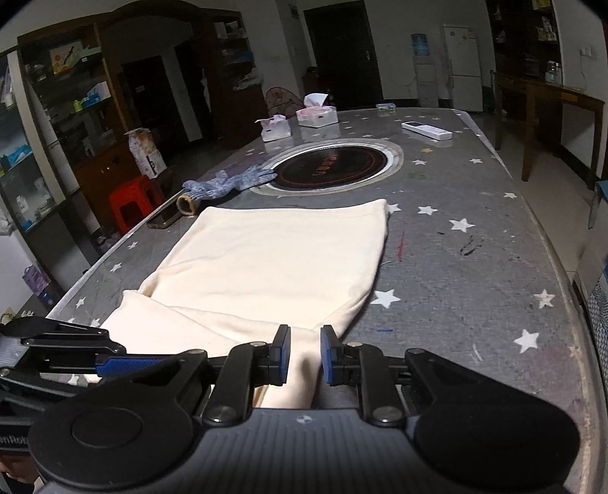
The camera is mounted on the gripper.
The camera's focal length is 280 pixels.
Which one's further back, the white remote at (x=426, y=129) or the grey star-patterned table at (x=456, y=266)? The white remote
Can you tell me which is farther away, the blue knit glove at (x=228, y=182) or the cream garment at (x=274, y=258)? The blue knit glove
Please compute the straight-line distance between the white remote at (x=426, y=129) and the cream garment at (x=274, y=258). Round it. 53 cm
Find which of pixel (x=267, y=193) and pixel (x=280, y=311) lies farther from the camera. Pixel (x=267, y=193)
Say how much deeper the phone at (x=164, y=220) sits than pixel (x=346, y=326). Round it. 26 cm
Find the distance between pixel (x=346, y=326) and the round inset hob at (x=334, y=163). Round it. 41 cm
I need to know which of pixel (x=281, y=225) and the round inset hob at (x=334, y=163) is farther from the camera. The round inset hob at (x=334, y=163)
